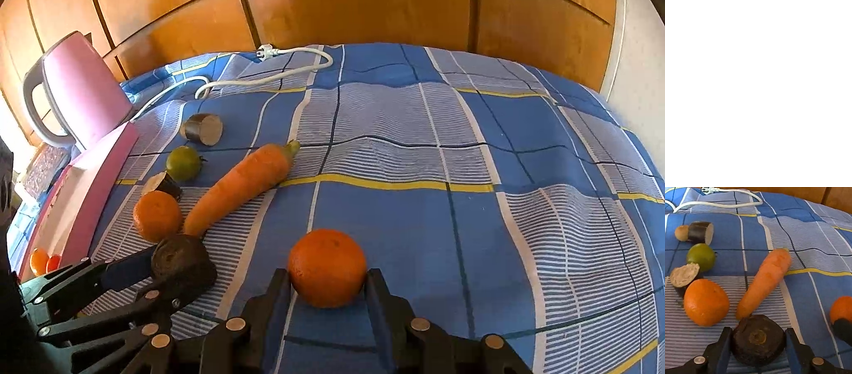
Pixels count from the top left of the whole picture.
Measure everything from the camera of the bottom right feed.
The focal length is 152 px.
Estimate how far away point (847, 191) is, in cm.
38.2
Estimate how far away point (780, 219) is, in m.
0.270
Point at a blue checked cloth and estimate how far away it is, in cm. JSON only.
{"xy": [833, 257], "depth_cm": 22.6}
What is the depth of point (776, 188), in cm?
37.1
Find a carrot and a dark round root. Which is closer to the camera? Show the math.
Carrot: at (764, 282), depth ≈ 14.3 cm
Dark round root: at (758, 346), depth ≈ 10.1 cm
Compare the depths: 10.1 < 14.3
Closer to the camera: dark round root
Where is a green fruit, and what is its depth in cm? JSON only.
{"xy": [701, 257], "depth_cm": 14.9}
